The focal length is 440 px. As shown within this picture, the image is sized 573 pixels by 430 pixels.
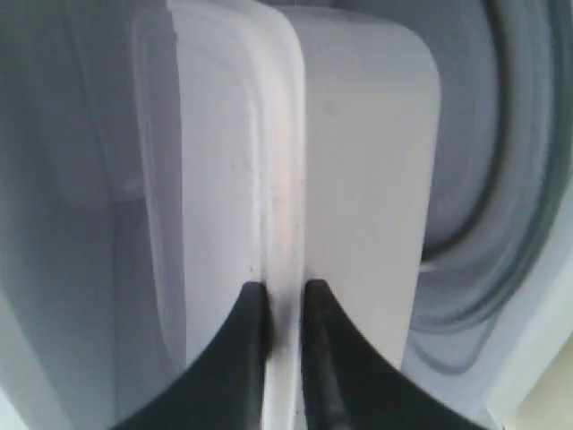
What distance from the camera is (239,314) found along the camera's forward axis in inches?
3.76

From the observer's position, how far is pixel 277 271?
10.4cm

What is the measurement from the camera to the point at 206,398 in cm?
6.7

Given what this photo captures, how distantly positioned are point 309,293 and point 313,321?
0.012 metres

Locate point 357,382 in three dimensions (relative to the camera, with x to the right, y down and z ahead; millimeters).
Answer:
(12, 30, 72)

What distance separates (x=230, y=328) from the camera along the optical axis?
9.0 centimetres

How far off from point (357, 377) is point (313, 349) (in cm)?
2.2

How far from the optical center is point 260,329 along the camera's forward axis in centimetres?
9.5

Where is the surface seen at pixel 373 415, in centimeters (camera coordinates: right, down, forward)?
(1.2, 3.0, 6.2)

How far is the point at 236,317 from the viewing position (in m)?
0.095

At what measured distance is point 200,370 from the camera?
0.075 metres

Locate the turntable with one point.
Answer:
(501, 225)

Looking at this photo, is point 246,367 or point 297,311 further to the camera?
point 297,311

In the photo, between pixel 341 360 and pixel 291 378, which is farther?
pixel 291 378

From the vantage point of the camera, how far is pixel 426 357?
25.8 centimetres

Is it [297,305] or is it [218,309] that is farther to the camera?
[218,309]

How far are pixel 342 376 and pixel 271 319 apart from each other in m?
0.038

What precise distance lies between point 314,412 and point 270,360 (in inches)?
0.86
